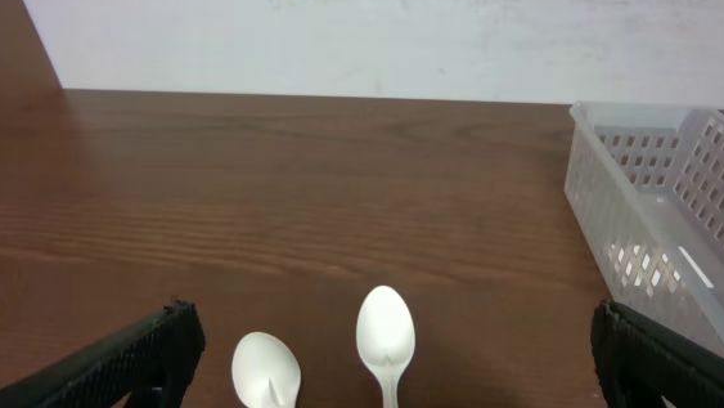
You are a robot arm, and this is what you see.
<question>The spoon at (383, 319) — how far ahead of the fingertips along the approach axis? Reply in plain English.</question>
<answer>Ignoring sideways offset, the spoon at (383, 319) is ahead of the fingertips along the gripper's axis by 0.132 m.</answer>
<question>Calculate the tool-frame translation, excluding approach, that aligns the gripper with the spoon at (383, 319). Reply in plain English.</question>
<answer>Aligning the claw with the spoon at (383, 319) in gripper coordinates takes 0.005 m to the left and 0.130 m down.</answer>
